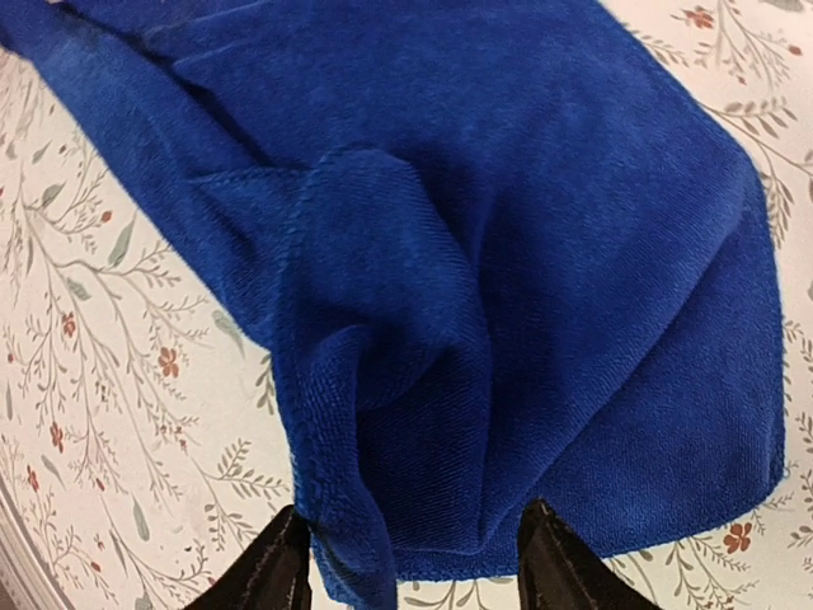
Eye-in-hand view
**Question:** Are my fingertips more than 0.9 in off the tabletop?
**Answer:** Yes

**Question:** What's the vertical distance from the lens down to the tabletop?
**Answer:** 6 in

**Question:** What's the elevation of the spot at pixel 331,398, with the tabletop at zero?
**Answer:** 2 in

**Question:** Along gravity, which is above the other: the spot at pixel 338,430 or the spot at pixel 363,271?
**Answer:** The spot at pixel 338,430

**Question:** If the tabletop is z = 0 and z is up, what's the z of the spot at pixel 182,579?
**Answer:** 0 in

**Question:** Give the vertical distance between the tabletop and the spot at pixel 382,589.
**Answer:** 2 in

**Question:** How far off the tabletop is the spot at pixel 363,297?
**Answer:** 1 in

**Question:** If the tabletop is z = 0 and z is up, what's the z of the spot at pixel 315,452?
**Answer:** 2 in

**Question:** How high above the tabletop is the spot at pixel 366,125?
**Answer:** 0 in

